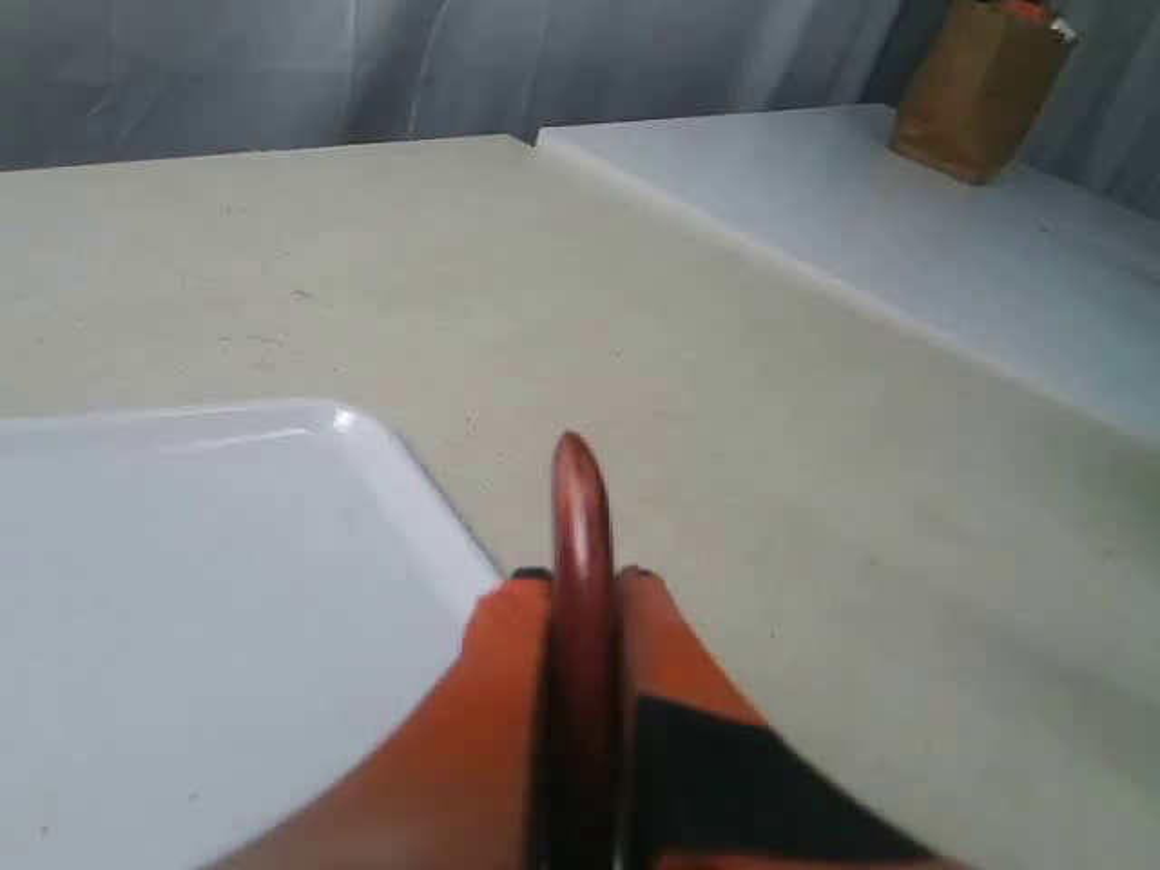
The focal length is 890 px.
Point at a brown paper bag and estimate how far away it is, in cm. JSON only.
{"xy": [976, 95], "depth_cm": 130.8}
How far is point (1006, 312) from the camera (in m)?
0.827
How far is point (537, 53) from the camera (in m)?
0.965
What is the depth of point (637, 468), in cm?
43.2
